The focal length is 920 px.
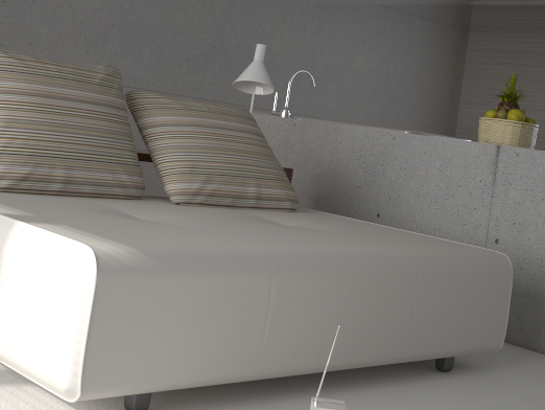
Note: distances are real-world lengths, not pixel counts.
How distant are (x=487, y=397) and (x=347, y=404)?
2.18 ft

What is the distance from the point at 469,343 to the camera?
3953mm

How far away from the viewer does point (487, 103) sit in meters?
9.86

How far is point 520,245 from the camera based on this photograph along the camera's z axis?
15.8 ft

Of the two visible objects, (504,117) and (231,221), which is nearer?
(231,221)

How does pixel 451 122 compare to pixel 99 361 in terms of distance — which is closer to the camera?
pixel 99 361

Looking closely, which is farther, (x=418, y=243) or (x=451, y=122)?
(x=451, y=122)

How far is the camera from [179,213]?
395cm

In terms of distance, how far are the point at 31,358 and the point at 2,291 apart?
0.90 ft

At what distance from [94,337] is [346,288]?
1020 mm

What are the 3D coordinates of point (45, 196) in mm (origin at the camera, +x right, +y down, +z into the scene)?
(-934, -43, 3925)

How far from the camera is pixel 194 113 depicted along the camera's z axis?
15.2 ft

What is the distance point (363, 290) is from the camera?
11.3 feet

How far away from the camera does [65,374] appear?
2728 millimetres

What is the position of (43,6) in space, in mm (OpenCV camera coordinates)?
(-1660, -1435, 6721)

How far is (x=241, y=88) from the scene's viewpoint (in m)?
5.39

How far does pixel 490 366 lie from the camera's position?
13.9 feet

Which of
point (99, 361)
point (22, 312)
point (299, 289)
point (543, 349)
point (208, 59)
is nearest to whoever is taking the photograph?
point (99, 361)

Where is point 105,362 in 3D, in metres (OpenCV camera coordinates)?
(-0.47, 0.44, 2.76)

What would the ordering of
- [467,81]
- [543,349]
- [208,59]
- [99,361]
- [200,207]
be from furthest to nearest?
[467,81] → [208,59] → [543,349] → [200,207] → [99,361]

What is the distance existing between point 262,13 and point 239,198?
154 inches

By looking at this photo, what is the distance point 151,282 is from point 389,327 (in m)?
1.14

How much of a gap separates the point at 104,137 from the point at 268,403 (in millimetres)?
1517
